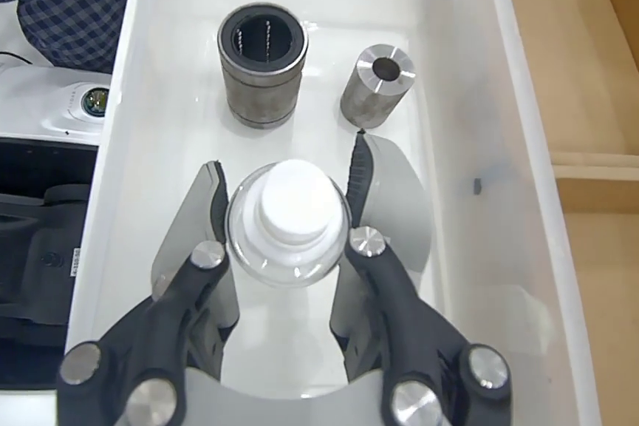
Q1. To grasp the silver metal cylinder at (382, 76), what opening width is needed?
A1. 1.4 in.

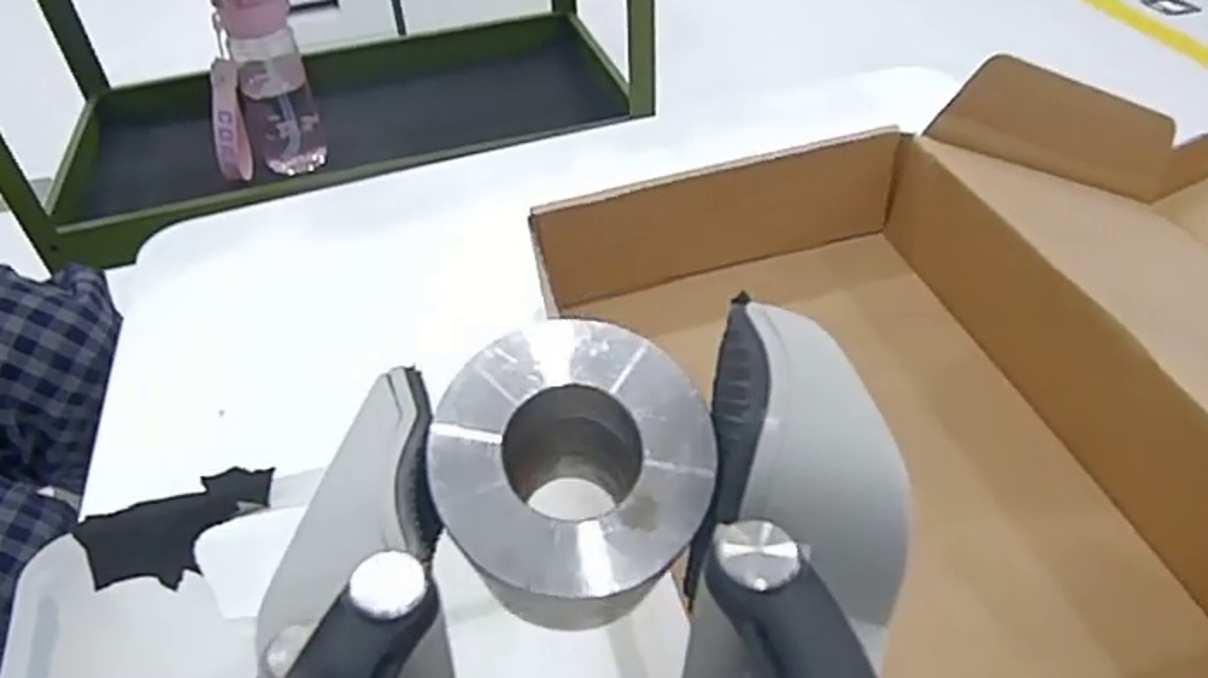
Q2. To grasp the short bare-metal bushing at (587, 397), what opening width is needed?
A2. 1.6 in.

